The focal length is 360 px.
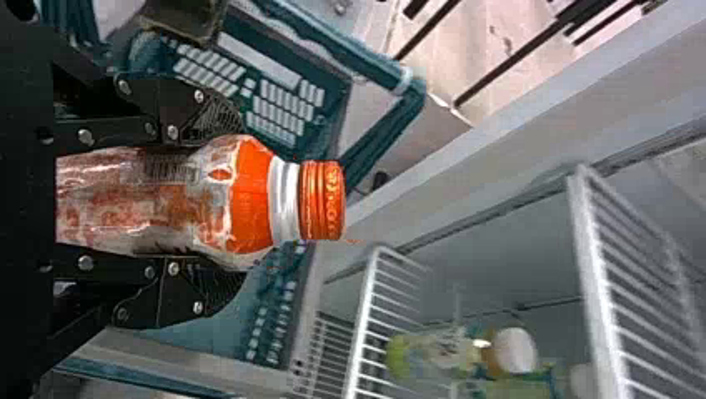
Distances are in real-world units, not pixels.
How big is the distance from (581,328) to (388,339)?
0.29m

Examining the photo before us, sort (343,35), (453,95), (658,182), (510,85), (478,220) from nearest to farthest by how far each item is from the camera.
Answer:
(343,35), (658,182), (478,220), (453,95), (510,85)

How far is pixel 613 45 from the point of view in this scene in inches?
10.25

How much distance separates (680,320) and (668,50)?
255mm

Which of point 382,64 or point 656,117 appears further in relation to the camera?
point 656,117

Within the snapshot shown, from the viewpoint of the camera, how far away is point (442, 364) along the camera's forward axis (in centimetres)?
38.1

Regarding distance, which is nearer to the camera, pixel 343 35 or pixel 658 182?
pixel 343 35

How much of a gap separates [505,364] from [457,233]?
0.556 feet

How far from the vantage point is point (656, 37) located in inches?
9.28

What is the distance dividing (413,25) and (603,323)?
4.236 feet

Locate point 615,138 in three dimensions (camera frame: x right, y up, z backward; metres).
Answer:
(0.212, 0.049, -0.296)

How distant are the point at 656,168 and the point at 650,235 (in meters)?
0.09

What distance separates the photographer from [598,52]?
10.60 inches

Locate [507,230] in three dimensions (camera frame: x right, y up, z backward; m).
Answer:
(0.180, -0.039, -0.438)

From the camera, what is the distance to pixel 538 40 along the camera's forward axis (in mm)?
1067

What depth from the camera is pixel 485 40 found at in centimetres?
165.2

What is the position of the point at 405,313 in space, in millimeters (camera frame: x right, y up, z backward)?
(75, -185, -577)

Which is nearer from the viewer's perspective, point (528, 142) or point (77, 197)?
point (77, 197)

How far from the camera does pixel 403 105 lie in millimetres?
218

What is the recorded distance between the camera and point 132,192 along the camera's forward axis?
144mm

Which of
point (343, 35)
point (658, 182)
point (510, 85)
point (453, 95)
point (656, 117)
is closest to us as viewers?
point (343, 35)

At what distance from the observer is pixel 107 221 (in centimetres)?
14.1

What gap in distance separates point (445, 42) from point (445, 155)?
1215mm
